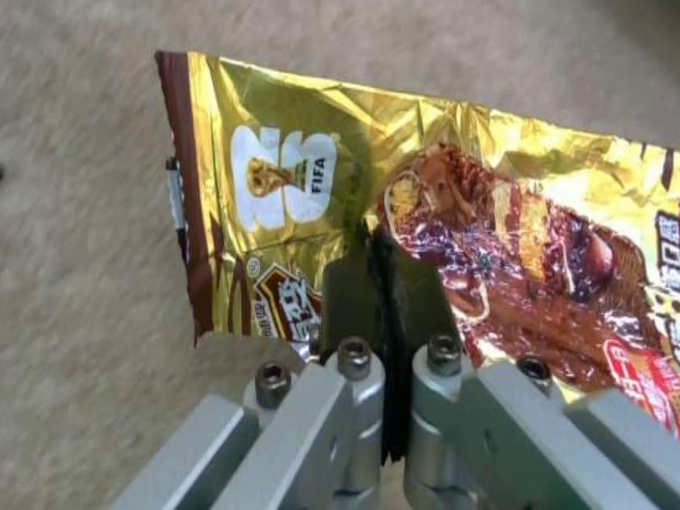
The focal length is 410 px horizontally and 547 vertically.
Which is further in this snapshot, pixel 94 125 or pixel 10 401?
pixel 94 125

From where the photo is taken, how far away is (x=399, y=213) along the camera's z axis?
0.477 ft

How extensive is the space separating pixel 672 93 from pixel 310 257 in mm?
342

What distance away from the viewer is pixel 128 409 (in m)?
0.117

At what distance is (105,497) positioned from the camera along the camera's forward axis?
0.358 ft

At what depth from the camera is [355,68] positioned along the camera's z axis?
0.197 metres

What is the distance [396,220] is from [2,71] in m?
0.139

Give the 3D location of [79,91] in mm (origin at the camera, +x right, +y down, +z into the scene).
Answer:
(-92, -43, 140)

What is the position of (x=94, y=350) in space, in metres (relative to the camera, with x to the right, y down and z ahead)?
(-0.073, 0.021, 0.118)

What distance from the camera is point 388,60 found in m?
0.207

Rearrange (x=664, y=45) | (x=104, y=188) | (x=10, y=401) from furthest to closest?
(x=664, y=45), (x=104, y=188), (x=10, y=401)

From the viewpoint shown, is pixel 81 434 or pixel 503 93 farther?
pixel 503 93

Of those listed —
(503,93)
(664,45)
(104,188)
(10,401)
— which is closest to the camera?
(10,401)

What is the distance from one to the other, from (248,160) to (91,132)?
57 millimetres

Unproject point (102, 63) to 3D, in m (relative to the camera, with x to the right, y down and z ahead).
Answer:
(-0.088, -0.053, 0.147)

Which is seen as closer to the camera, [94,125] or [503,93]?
[94,125]

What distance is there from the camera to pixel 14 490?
10.2cm

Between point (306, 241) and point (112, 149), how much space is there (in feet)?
0.235

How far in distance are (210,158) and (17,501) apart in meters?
0.086

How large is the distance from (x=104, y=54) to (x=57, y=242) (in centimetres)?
6.0

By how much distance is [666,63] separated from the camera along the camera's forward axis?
0.333 meters

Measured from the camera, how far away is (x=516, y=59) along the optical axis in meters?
0.252

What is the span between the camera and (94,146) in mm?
137
